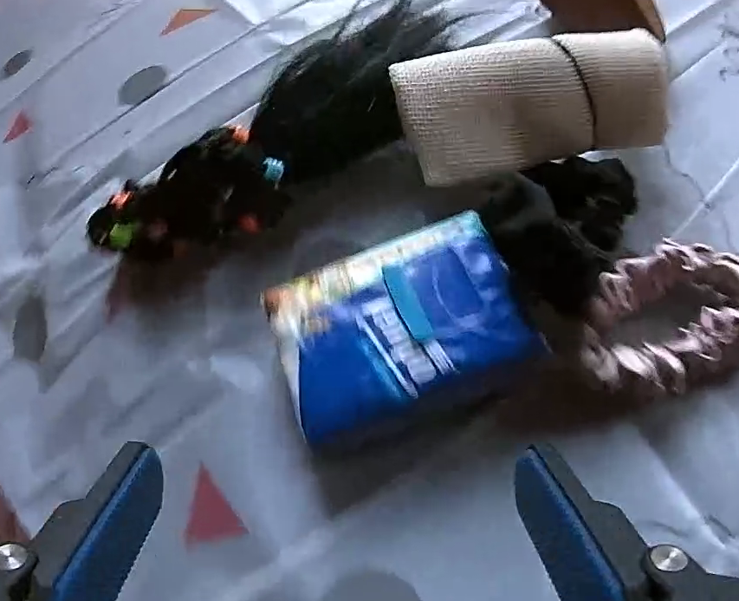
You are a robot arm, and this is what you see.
Q: For this image, determine the depth of the surface at (402, 65).
A: Depth: 16.8 cm.
Q: Depth estimate for the surface at (258, 589), please.
A: It's about 14.6 cm away.
Q: How far are the surface at (211, 446) and the surface at (708, 184) from each other?
A: It comes to 21.2 cm.
